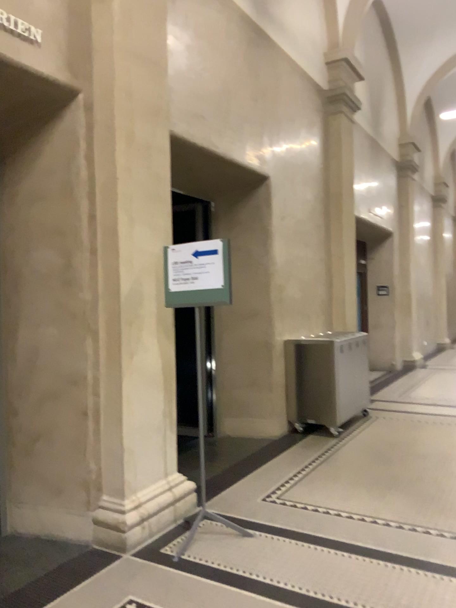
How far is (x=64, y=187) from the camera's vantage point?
10.1 feet

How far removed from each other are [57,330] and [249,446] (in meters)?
2.59

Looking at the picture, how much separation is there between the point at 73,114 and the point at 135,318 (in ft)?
4.28

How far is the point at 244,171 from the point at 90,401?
273cm

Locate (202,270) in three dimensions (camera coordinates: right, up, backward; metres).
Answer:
(-0.17, 0.19, -3.08)

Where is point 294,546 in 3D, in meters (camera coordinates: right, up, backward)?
(0.38, -1.41, -2.92)

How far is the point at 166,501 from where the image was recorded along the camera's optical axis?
322 centimetres

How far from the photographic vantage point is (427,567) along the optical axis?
266cm

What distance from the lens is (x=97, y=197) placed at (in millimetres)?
3088

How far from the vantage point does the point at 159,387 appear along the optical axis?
334 cm

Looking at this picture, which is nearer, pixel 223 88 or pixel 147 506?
pixel 147 506

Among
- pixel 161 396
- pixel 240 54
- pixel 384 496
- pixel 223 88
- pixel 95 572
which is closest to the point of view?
pixel 95 572

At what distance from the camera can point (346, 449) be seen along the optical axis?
15.7 feet

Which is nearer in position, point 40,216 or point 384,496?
point 40,216

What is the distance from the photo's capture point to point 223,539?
303 centimetres

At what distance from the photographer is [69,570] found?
2723 millimetres

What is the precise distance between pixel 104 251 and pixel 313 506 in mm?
2212

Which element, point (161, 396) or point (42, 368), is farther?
point (161, 396)

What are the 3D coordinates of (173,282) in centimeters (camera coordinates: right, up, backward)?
(-35, 12, -316)

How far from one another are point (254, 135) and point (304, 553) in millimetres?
3710

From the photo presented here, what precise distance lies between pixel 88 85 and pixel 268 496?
3030mm

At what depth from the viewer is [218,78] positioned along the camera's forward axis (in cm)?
441

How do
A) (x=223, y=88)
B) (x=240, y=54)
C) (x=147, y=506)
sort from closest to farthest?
(x=147, y=506) < (x=223, y=88) < (x=240, y=54)
